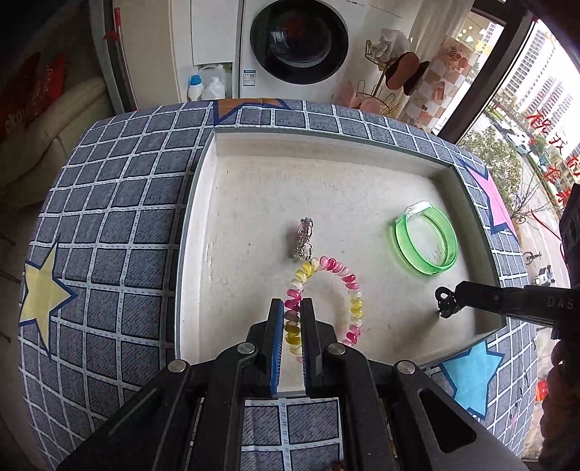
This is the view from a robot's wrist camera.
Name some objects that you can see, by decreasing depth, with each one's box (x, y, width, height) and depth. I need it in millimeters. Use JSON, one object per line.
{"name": "white plastic bottle", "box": [202, 76, 23, 24], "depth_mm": 887}
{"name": "white plastic bottle", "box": [188, 74, 16, 27], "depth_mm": 847}
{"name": "brown slipper", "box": [403, 61, 27, 35], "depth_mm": 749}
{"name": "green plastic bracelet", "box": [395, 201, 63, 74], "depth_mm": 201}
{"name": "white rectangular tray", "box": [176, 132, 329, 232], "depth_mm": 192}
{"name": "silver hair clip", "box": [293, 217, 20, 44], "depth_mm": 169}
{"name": "colorful beaded bracelet", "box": [284, 256, 80, 106], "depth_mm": 115}

